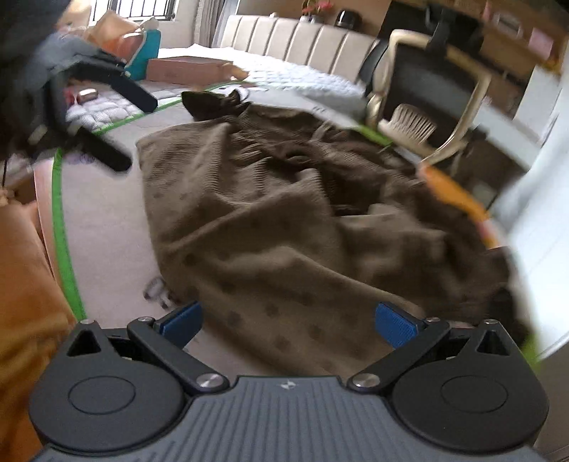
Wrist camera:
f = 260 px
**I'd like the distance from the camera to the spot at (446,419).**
It's roughly 3.8 centimeters from the lens.

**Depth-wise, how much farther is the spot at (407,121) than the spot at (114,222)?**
Roughly 77.8 centimeters.

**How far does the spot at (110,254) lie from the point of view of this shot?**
Around 25.4 centimeters.

